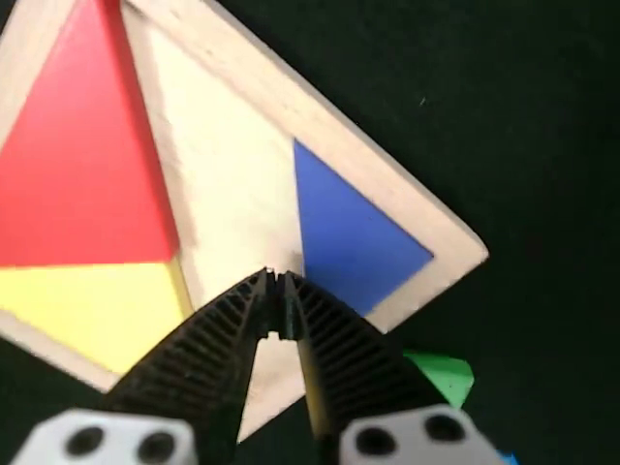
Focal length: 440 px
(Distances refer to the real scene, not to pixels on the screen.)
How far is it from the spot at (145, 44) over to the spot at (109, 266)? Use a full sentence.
The distance separating the spot at (145, 44) and the spot at (109, 266) is roughly 6.4 cm.
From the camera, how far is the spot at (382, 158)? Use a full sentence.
Along the camera's viewing axis, the spot at (382, 158) is 11.1 cm out.
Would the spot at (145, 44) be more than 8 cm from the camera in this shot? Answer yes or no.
yes
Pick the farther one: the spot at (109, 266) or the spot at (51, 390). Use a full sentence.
Comparing how far the spot at (109, 266) and the spot at (51, 390) are from the camera, the farther is the spot at (51, 390).
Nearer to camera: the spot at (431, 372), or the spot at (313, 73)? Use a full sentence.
Depth-wise, of the spot at (431, 372) and the spot at (313, 73), the nearer is the spot at (313, 73).
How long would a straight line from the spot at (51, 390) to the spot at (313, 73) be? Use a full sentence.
The Euclidean distance from the spot at (51, 390) to the spot at (313, 73) measures 14.3 cm.
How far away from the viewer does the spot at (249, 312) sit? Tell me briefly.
The spot at (249, 312) is at a depth of 10.7 cm.
